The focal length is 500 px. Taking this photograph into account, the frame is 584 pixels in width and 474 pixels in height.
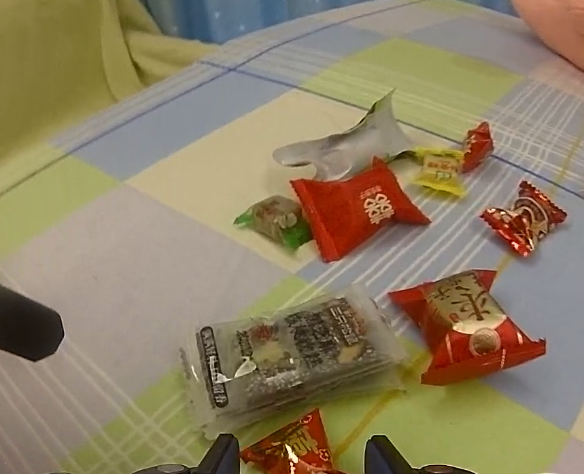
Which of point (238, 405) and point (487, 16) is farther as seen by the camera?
point (487, 16)

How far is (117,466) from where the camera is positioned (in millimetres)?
174

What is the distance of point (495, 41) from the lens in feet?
1.75

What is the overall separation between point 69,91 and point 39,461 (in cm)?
118.7

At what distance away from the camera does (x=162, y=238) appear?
278 mm

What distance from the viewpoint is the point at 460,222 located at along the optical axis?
0.28 m

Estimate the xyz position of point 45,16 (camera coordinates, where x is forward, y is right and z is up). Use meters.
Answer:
(1.032, -0.572, 0.546)

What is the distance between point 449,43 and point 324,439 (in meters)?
0.47

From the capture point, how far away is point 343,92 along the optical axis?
40.9cm

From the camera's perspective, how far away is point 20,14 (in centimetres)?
98.5

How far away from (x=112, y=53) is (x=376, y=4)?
0.79 meters

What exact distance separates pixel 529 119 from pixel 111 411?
0.36 m

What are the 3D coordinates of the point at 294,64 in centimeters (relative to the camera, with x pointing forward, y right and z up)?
(46.4, 0.1, 16.4)

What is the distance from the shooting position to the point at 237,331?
19.6 cm

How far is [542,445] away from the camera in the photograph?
6.73 inches

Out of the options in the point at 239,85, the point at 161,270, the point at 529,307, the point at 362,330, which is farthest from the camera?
the point at 239,85

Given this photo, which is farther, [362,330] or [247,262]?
[247,262]

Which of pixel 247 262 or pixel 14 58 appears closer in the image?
pixel 247 262

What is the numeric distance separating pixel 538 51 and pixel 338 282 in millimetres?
447

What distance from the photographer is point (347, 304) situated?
0.672 feet

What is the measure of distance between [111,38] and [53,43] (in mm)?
150

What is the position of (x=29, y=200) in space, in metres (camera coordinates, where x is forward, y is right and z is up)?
(0.321, -0.181, 0.031)

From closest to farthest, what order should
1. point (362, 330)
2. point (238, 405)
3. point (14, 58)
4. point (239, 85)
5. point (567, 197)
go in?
point (238, 405), point (362, 330), point (567, 197), point (239, 85), point (14, 58)
